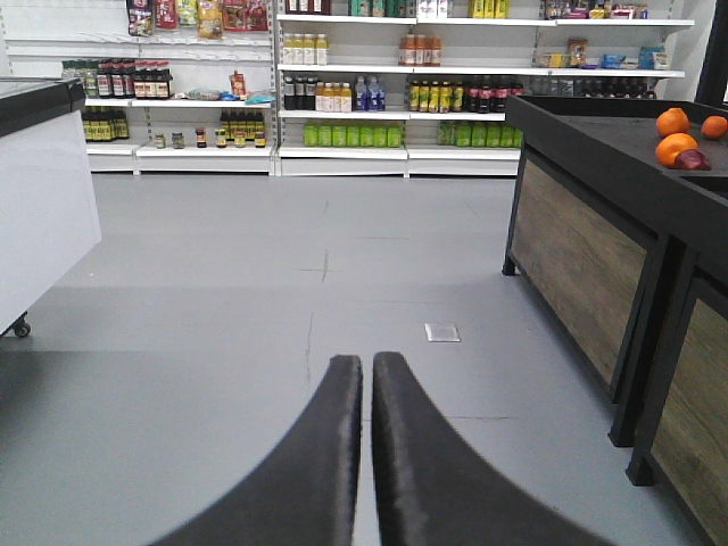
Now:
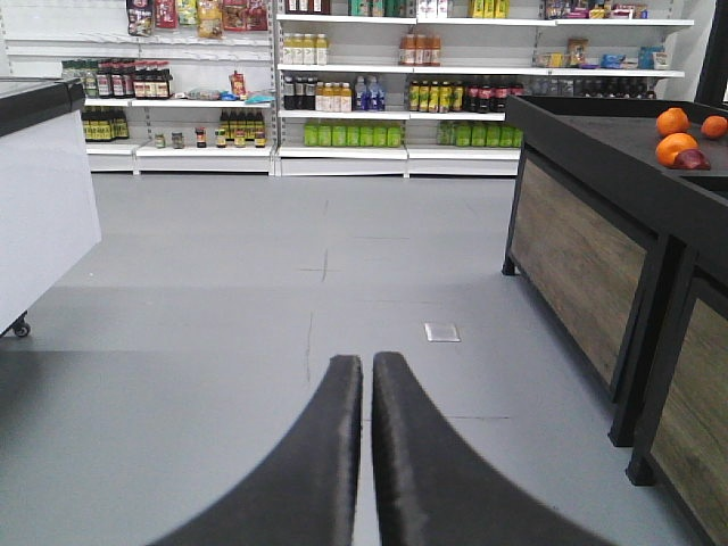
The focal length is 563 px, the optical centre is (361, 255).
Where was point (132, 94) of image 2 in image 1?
[132, 95]
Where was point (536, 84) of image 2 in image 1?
[536, 84]
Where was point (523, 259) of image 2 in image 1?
[524, 260]
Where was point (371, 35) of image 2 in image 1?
[371, 35]
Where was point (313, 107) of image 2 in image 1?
[313, 107]
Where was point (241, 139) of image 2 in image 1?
[241, 139]
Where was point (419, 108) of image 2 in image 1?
[419, 108]
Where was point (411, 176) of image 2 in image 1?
[411, 177]
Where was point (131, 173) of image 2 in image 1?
[131, 173]
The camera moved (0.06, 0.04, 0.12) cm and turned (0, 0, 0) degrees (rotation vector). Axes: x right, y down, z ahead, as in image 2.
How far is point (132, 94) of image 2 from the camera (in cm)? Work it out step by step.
Same point in image 1: (132, 95)
Lens distortion: small
With the camera's turn undone = (132, 95) rotated by (0, 0, 0) degrees = (132, 95)
Disparity in y = 95 - 94 = 1 px, too small to triangulate
Depth by eye ~ 382.7 cm
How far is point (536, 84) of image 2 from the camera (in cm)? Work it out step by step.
Same point in image 1: (536, 84)
Lens distortion: small
With the camera's turn undone = (536, 84) rotated by (0, 0, 0) degrees = (536, 84)
Disparity in x = 536 - 536 = 0 px, too small to triangulate
Depth by eye ~ 400.0 cm
